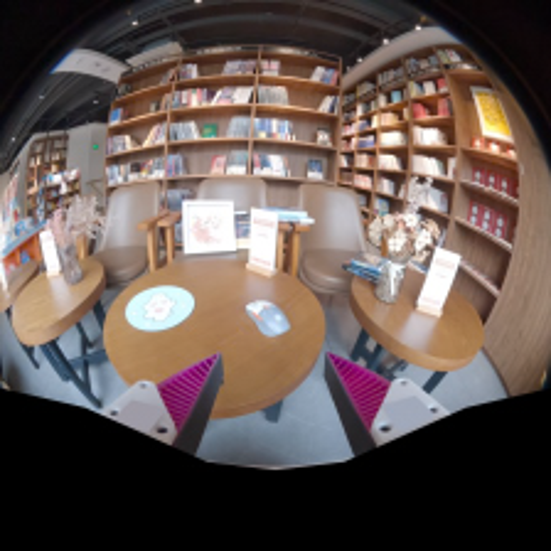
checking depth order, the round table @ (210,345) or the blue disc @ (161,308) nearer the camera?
The round table
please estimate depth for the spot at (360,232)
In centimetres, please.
134.6 cm
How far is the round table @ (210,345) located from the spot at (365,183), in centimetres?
359.0 cm
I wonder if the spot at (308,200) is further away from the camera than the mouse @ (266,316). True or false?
True
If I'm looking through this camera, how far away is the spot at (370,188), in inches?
120.4 in
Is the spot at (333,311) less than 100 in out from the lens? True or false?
True
